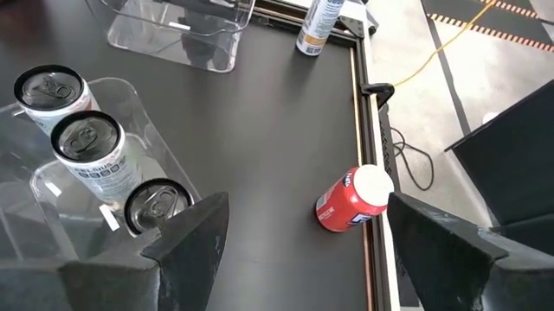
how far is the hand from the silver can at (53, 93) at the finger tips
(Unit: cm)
approximately 27.8 centimetres
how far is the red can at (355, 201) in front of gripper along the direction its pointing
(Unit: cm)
approximately 20.2 centimetres
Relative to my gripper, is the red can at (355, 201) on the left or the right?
right
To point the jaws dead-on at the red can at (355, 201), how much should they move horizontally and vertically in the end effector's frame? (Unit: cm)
7.9 centimetres right and 11.4 centimetres down
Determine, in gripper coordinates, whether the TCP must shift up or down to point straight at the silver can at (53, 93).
up
